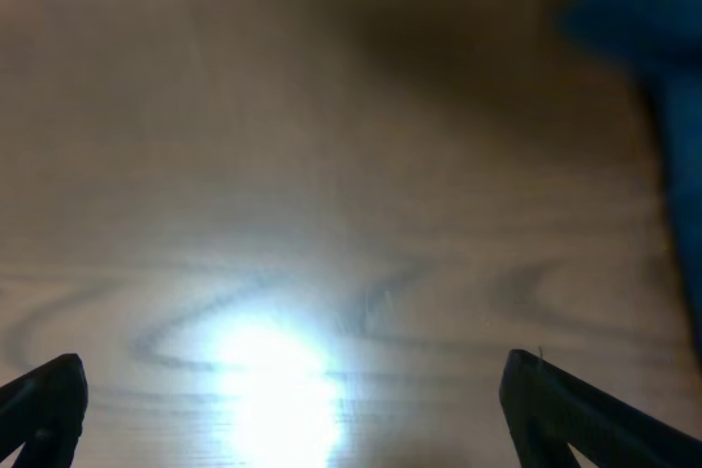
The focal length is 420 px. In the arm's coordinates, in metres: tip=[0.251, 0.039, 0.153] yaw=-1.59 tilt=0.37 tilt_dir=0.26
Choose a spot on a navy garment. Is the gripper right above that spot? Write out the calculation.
Navy garment: at (648, 33)
Spot straight below the gripper: (320, 268)
Error right in the picture ~ 0.171 m
Error up in the picture ~ 0.129 m
Picture right, in the arm's axes = (cos(yaw), sin(yaw)) = (cos(-1.59), sin(-1.59)) = (-0.019, -1.000)
Picture up, in the arm's axes = (-sin(yaw), cos(yaw)) = (1.000, -0.019)
Move = error right * picture right + error up * picture up = 0.171 * (-0.019, -1.000) + 0.129 * (1.000, -0.019) = (0.126, -0.173) m
Target = tip + move = (0.251, 0.039) + (0.126, -0.173) = (0.377, -0.134) m
Distance to move = sqrt(0.126**2 + (-0.173)**2) = 0.214 m
Lined up (within 0.02 m)? 0.214 >= 0.02, so no
